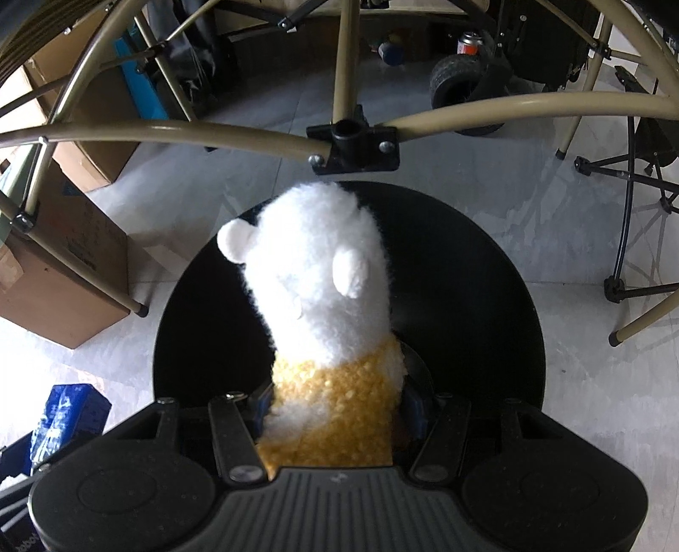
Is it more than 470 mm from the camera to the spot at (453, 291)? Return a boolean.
false
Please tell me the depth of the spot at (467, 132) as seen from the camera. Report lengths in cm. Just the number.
55.6
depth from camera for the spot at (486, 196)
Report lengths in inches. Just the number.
20.0
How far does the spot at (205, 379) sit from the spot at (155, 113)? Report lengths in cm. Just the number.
94.7
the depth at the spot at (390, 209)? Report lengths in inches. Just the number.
7.9
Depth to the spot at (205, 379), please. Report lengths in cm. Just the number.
20.0
